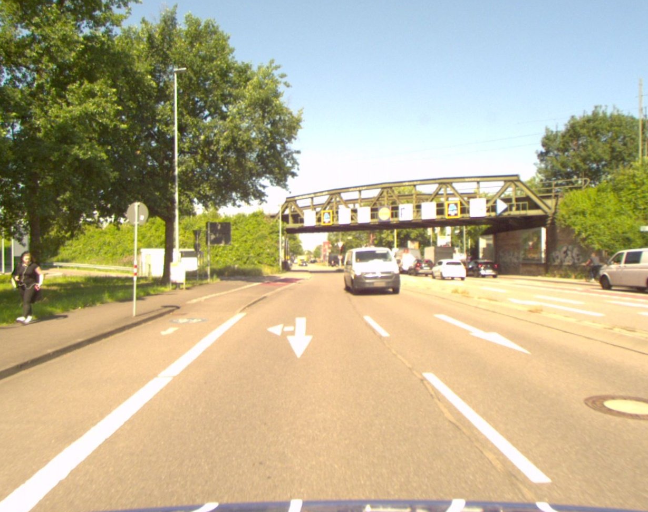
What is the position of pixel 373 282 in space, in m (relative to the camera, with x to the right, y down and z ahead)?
(1.97, 1.11, 20.04)

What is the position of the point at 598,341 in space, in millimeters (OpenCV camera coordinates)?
(4610, 1445, 8403)

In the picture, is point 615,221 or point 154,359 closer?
point 154,359

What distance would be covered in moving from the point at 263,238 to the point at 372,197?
51.3ft

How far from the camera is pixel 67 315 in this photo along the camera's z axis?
1277 centimetres

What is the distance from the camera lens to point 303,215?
172ft

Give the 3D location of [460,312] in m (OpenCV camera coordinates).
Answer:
(3.71, 1.57, 13.50)

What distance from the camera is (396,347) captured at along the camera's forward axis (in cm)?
869

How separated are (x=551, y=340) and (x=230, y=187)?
26155mm

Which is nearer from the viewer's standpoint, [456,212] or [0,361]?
[0,361]

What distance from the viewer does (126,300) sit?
16.7 m

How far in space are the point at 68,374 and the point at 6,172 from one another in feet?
35.3

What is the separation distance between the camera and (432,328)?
10.8 metres

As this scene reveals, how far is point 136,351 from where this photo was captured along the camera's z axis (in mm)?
8561

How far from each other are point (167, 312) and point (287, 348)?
262 inches

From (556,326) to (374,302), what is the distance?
774 cm

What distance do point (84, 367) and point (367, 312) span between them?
8.51m

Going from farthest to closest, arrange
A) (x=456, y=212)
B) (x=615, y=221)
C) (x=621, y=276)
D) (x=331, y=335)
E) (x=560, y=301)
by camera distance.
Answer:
(x=456, y=212)
(x=615, y=221)
(x=621, y=276)
(x=560, y=301)
(x=331, y=335)

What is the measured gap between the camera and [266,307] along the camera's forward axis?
16.7 meters

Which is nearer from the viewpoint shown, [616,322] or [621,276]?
[616,322]

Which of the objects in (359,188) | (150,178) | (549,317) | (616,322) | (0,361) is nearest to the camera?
(0,361)

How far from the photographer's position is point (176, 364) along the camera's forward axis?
7548 millimetres

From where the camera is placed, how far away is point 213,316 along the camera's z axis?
14.2m
